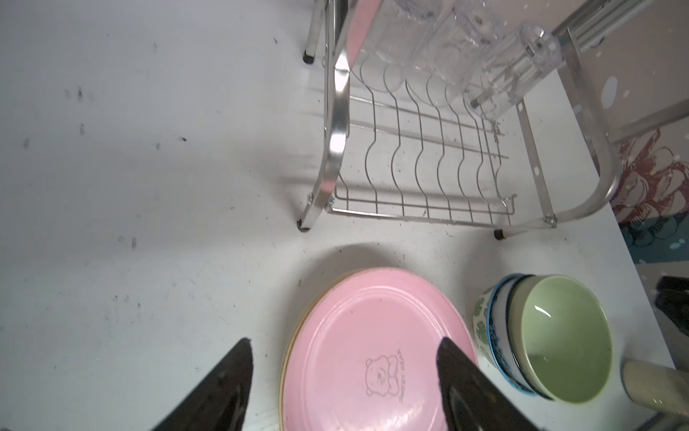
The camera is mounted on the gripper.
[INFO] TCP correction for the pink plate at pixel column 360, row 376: right by 2 cm, then down by 16 cm
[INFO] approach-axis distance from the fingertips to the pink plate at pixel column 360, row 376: 8 cm
